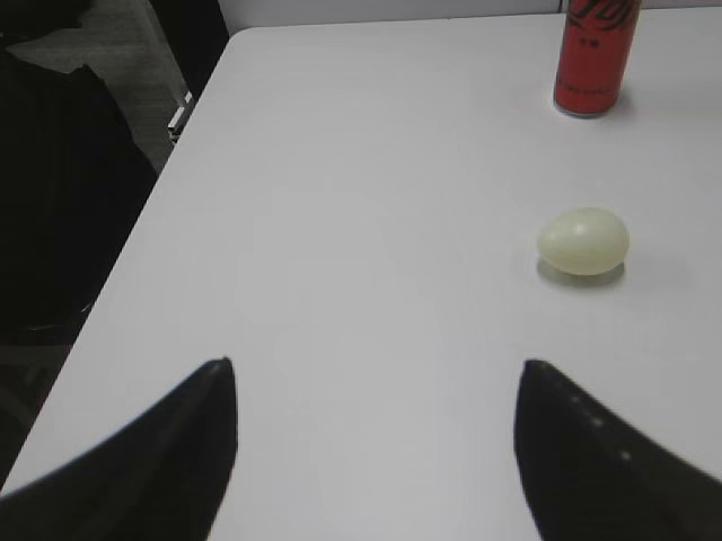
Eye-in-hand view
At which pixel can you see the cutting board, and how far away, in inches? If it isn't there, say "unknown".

unknown

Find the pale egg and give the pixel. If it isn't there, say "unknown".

582,240

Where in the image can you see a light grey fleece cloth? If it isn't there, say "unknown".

unknown

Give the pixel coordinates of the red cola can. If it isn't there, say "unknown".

592,55

